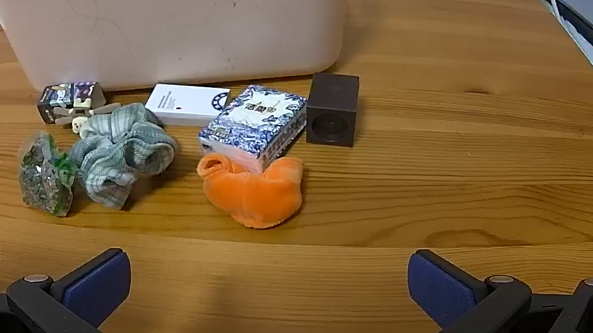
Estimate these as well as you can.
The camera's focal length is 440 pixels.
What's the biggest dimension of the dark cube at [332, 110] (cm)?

Around 4.8 cm

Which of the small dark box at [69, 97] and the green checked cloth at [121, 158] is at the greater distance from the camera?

The small dark box

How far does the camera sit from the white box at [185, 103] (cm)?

Around 30.2 cm

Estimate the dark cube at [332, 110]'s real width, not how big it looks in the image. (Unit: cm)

Around 3.1 cm

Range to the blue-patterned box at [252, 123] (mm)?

Around 267 mm

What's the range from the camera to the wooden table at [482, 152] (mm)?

Around 273 mm

